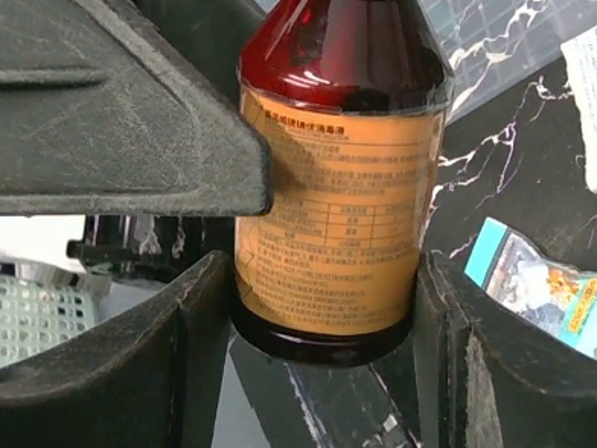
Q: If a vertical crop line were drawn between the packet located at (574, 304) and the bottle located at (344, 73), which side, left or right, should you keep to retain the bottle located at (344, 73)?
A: Left
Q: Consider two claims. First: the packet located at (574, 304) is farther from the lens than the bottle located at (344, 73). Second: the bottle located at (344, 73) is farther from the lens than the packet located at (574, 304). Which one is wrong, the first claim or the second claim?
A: The second claim
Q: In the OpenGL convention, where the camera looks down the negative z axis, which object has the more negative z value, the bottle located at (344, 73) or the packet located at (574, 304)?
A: The packet
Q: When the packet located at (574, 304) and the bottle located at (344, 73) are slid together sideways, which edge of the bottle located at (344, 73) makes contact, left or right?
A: Right
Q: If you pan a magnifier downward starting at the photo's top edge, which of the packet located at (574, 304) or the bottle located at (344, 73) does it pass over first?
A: The bottle
